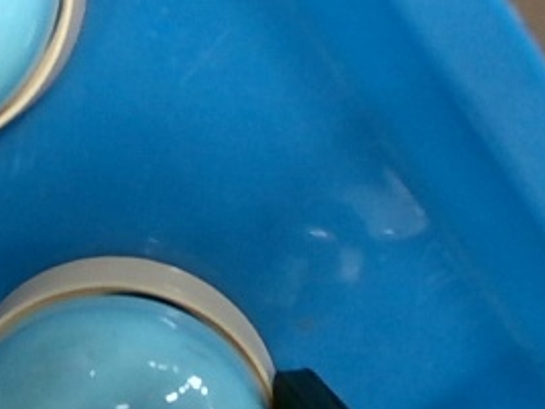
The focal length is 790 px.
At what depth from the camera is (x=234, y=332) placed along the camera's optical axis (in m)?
0.148

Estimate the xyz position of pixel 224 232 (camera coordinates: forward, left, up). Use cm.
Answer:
(15.7, 1.0, -0.5)

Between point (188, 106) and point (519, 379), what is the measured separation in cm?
8.3

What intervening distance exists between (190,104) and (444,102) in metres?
0.047

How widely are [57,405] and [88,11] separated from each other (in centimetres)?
7.0

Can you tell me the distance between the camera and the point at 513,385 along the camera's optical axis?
6.58 inches

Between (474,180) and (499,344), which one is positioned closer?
(474,180)

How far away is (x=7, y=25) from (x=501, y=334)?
110 millimetres

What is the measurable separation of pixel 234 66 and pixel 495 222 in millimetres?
53

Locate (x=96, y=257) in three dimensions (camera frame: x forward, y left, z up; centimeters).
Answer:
(15.6, 3.5, -1.1)

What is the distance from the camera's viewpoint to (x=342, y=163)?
154mm

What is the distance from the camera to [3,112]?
0.130 metres

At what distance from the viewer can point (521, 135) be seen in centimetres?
12.7

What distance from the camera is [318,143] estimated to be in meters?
0.153

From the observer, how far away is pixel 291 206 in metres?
0.156

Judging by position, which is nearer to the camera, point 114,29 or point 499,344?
point 114,29

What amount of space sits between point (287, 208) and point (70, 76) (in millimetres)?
49

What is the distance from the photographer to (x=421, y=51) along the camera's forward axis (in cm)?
12.3

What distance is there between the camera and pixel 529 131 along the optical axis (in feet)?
0.417

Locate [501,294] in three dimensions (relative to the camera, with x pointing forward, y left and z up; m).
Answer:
(0.158, -0.042, -0.016)

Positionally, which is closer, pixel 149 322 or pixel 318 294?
pixel 149 322
